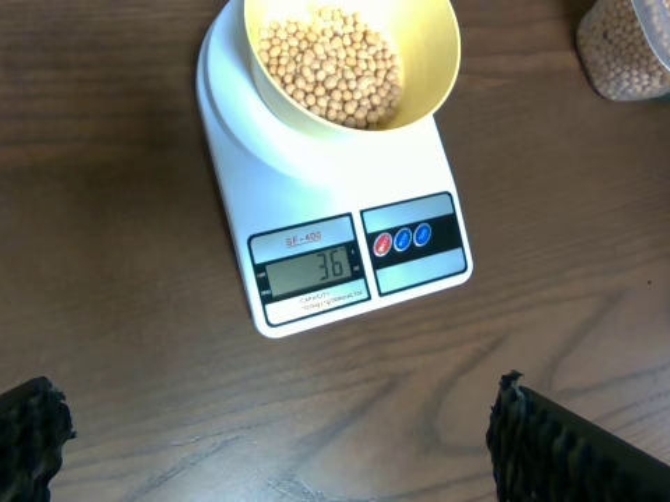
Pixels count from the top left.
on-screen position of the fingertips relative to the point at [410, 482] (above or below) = Above
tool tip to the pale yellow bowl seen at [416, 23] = 25 cm
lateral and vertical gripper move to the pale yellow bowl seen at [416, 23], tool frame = Right 8 cm, up 8 cm
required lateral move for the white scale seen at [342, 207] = Right
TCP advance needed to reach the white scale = 19 cm
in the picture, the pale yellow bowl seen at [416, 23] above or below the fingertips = Above
